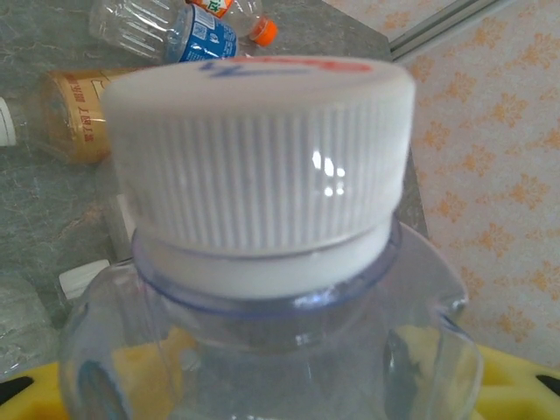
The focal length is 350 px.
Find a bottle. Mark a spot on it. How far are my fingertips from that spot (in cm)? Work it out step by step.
Where the fingertips would meet: at (280, 338), depth ≈ 9.4 cm
Bottle: at (59, 118), depth ≈ 22.7 cm
Ahead = object depth - fingertip depth = 22.7 - 9.4 = 13.3 cm
Right of the fingertips ≈ -14.6 cm
Down from the fingertips ≈ -9.6 cm
Distance = √(ahead² + right² + down²) = √(13.3² + (-14.6)² + (-9.6)²) = 22.0 cm
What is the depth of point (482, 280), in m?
0.59
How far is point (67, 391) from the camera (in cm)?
6.4
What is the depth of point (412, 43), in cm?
67.6
